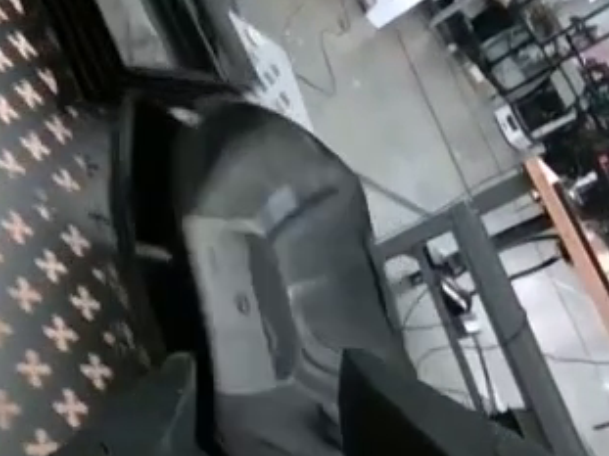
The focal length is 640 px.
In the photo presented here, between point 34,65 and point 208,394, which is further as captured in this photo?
point 34,65

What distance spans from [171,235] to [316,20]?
3871mm

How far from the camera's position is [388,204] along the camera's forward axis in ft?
11.144

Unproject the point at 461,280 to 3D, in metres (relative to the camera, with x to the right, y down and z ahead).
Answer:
(0.673, 0.239, 2.944)

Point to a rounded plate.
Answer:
(261,292)

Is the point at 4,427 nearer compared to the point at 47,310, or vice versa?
the point at 4,427

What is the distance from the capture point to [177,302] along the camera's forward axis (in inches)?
5.08

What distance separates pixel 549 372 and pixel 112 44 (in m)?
2.343

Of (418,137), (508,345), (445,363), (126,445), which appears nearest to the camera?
(126,445)

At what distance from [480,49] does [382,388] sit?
6.424 metres

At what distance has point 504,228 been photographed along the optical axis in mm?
2944

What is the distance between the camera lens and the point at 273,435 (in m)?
0.128

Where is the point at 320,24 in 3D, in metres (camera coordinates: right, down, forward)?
(0.070, -1.174, 3.809)

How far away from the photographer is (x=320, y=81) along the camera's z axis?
3377 millimetres

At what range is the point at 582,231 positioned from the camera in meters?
2.334

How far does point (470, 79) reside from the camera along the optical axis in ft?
20.916

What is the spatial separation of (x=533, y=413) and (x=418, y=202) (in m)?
1.820

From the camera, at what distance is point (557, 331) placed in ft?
9.047
